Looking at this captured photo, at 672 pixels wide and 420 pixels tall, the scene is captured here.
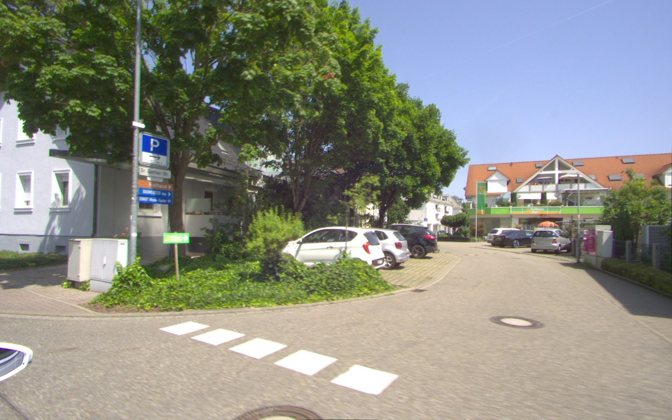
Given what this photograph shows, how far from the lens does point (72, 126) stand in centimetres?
850

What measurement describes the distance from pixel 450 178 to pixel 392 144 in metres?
11.8

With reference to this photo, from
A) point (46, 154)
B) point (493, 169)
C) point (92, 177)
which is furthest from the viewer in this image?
point (493, 169)

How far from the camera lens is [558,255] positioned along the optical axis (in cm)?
2173

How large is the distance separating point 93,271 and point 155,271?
137 centimetres

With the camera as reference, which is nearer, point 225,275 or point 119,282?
point 119,282

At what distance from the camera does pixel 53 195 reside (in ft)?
44.7

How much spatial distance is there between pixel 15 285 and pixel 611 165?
62.2 meters

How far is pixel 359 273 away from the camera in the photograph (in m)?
7.95

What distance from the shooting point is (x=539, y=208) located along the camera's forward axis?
39855 mm

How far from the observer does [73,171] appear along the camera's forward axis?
1330 cm

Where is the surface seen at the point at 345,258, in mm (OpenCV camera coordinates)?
(252, 1065, 9075)

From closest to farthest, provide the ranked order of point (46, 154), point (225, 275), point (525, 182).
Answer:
point (225, 275) → point (46, 154) → point (525, 182)

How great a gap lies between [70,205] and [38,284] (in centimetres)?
644

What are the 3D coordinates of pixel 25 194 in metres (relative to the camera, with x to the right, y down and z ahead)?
(-13.17, -0.91, 14.54)

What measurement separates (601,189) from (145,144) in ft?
162

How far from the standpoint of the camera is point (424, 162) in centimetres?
1920

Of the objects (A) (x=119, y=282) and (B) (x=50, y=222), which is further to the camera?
(B) (x=50, y=222)

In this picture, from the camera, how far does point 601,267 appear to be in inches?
532

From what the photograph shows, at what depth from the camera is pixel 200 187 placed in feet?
57.6

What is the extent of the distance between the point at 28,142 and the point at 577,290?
20.3 m

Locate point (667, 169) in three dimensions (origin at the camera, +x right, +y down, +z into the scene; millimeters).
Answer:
(40837, -5605, 42313)

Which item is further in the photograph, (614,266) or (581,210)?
(581,210)
